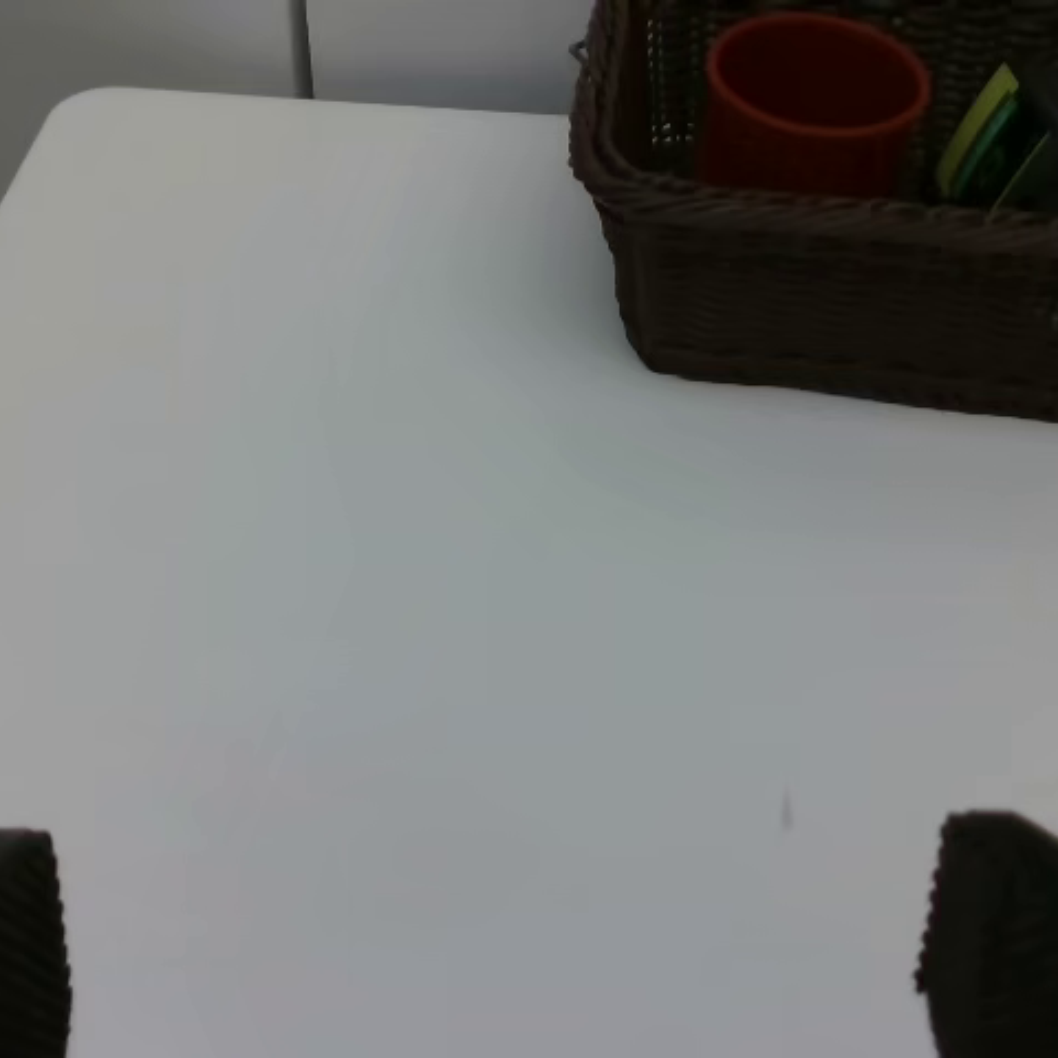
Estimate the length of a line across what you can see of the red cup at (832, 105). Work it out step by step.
Physical size: about 7.6 cm
Edge pixels: (711, 94), (920, 113)
Apparent size = sqrt((920 - 711)^2 + (113 - 94)^2) = 210 px
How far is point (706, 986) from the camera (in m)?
0.39
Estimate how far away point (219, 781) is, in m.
0.43
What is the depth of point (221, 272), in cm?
59.9
